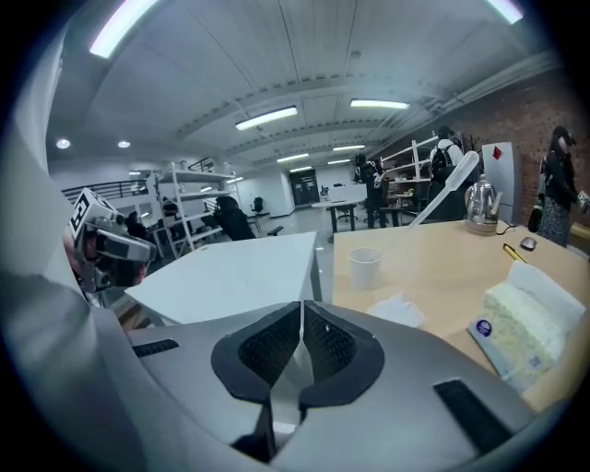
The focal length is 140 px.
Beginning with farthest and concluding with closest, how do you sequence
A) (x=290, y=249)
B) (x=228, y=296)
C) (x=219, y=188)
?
1. (x=219, y=188)
2. (x=290, y=249)
3. (x=228, y=296)

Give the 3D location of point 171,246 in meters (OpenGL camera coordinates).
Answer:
(-2.427, -0.224, -2.062)

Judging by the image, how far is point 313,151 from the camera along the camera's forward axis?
16.052 feet

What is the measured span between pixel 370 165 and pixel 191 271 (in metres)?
2.671

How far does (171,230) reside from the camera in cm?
243.5

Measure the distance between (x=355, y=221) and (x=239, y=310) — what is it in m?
3.909

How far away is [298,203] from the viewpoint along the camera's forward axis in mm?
5596

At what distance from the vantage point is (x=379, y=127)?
124.69 inches

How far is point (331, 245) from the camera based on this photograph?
2.565m

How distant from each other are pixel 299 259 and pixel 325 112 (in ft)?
12.559

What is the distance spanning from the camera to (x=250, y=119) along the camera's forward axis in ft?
6.635

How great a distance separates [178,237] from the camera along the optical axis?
244.0 cm

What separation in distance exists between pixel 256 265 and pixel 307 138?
16.239 feet

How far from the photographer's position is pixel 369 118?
2979mm

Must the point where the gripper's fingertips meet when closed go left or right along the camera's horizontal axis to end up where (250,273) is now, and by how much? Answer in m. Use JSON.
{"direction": "left", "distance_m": 0.151}

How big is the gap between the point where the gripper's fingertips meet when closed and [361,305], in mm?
177

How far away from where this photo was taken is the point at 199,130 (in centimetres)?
224.6

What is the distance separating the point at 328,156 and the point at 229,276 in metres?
5.715

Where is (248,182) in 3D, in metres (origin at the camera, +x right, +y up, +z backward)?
(-2.131, 2.130, -5.245)

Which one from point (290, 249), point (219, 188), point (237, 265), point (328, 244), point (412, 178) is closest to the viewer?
point (237, 265)

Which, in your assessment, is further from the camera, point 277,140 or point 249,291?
point 277,140

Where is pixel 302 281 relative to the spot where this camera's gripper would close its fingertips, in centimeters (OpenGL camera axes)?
(1.1, -6.0, -22.0)

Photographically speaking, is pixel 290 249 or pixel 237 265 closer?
pixel 237 265

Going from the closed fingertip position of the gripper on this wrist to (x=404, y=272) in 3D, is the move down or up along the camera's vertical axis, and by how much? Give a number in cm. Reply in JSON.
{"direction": "down", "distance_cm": 3.4}

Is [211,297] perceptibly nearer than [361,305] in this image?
No

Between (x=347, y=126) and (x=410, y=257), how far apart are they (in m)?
4.463

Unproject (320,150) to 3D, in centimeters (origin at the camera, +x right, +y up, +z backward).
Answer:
(73.6, 323.4, -487.2)
